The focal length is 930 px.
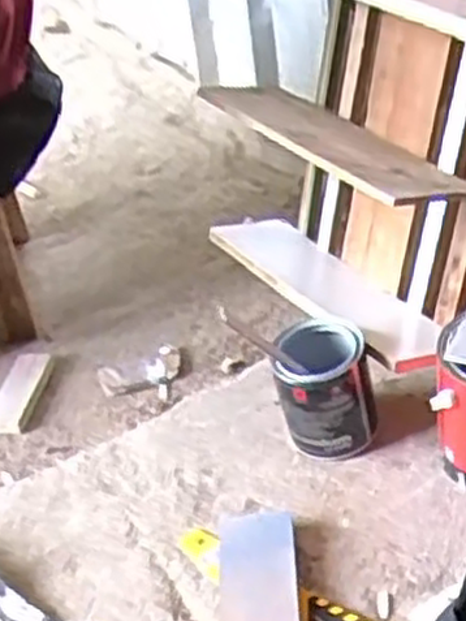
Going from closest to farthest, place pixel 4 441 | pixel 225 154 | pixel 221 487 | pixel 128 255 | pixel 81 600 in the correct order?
pixel 81 600 < pixel 221 487 < pixel 4 441 < pixel 128 255 < pixel 225 154

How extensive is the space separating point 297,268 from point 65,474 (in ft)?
1.290

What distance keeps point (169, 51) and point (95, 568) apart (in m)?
1.318

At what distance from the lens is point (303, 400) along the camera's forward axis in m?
1.021

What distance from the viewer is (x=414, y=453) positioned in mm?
1066

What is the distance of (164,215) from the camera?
1669mm

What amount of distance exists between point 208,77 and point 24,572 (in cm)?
123.7

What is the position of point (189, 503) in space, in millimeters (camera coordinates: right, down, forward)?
(-51, 218, 1050)

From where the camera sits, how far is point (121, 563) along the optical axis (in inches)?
38.85

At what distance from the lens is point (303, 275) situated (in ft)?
3.990

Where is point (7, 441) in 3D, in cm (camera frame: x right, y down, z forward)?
(-29.1, 17.3, 123.7)

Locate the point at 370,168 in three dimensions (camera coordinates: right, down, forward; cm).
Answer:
(15.3, -15.3, 105.8)

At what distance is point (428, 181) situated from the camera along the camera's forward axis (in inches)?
41.17

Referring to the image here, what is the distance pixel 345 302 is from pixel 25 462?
452 mm

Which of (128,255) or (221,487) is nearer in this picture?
(221,487)

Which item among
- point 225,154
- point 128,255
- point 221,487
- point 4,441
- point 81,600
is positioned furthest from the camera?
point 225,154

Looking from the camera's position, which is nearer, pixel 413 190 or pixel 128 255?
pixel 413 190

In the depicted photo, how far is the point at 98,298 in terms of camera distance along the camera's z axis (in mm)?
1503

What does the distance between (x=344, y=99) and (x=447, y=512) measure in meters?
0.575

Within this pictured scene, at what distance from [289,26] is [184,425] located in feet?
2.465

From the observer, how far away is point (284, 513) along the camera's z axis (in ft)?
3.215

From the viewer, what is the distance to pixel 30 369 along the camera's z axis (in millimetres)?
1335
